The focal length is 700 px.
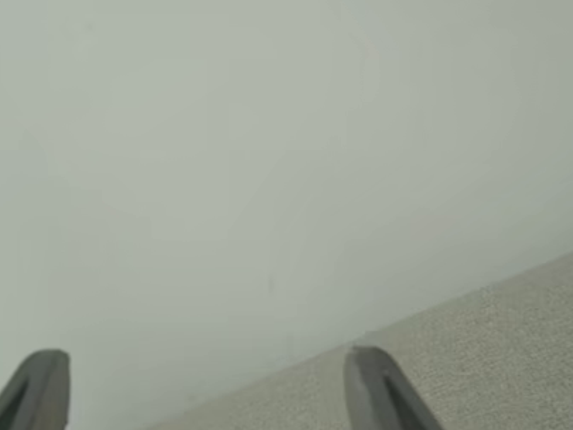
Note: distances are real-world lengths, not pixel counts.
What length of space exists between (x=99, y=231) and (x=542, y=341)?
1.145 ft

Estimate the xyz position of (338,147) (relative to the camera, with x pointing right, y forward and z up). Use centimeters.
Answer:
(3.8, 52.0, 4.8)

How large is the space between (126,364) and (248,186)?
0.638 feet

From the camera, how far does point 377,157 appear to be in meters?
0.522

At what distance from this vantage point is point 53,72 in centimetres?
50.7

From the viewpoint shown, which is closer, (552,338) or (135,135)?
(552,338)

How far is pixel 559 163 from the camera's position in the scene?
0.519 metres

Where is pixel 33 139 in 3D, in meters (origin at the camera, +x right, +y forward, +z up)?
(-0.192, 0.522, 0.058)

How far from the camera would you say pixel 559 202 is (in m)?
0.529

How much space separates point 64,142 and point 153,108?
75 millimetres

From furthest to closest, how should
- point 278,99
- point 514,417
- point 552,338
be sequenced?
point 278,99
point 552,338
point 514,417

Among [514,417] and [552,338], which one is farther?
[552,338]

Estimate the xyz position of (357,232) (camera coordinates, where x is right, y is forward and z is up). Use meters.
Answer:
(0.054, 0.541, -0.014)

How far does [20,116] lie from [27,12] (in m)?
0.075

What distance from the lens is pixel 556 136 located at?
51.3 cm

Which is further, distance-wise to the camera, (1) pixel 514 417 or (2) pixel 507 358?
(2) pixel 507 358

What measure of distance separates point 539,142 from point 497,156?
30 millimetres

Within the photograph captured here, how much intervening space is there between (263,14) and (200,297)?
22.2 centimetres

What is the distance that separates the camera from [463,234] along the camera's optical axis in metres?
0.540

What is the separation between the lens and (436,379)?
335mm

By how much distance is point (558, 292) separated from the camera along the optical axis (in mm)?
363

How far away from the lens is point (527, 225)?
1.760 ft

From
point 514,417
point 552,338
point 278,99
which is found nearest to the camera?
point 514,417
